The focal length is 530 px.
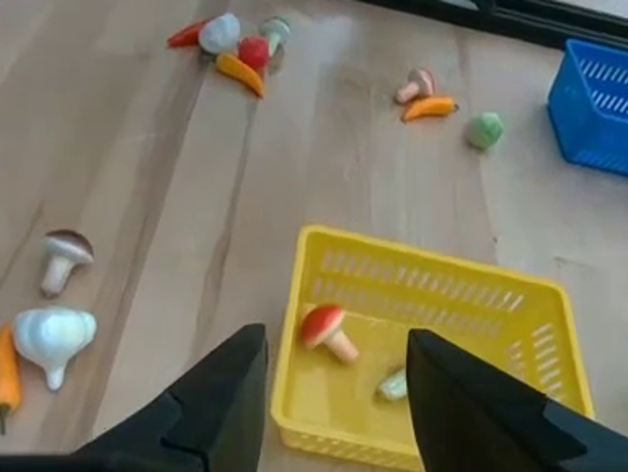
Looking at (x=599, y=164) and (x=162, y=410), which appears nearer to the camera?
(x=162, y=410)

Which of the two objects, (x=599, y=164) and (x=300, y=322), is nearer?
(x=300, y=322)

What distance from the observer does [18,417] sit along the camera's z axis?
0.800ft

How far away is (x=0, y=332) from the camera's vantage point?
0.256 meters

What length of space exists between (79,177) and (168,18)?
0.207 metres

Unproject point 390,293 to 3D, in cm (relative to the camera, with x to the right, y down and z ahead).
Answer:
(4.4, 3.3, 30.9)

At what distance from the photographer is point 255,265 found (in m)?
0.331

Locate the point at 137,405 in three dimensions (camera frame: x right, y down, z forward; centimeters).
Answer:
(-8.9, 8.6, 26.1)

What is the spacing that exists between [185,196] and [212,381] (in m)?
0.289

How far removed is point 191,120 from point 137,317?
0.565 ft

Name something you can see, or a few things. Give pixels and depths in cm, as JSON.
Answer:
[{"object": "red-capped mushroom", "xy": [327, 333], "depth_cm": 28.3}]

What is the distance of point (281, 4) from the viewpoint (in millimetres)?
534

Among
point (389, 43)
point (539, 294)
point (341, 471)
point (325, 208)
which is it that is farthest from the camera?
point (389, 43)

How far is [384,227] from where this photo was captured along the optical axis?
37.6 centimetres

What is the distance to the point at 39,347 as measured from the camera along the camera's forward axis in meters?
0.241

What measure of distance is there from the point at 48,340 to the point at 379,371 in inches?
6.87

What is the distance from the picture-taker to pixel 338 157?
0.411 meters

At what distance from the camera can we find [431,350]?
95 millimetres
